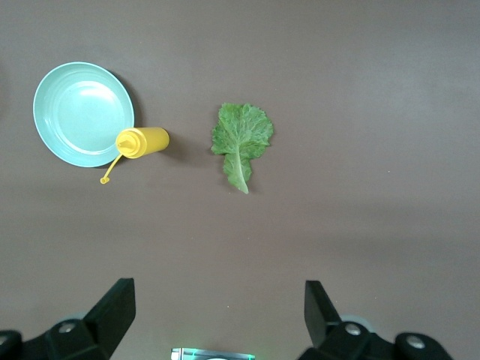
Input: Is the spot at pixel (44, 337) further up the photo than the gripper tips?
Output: no
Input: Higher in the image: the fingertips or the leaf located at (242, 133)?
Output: the leaf located at (242, 133)
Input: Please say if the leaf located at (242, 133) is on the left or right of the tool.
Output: right
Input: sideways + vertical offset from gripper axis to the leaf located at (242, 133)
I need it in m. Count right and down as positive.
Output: 0.016, -0.106
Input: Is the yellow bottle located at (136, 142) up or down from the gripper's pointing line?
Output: up
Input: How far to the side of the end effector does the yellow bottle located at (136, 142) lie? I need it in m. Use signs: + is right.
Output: -0.145
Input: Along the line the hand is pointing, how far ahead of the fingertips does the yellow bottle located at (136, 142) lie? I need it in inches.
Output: 11.2
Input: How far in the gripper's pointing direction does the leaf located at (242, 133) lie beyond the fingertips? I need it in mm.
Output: 411
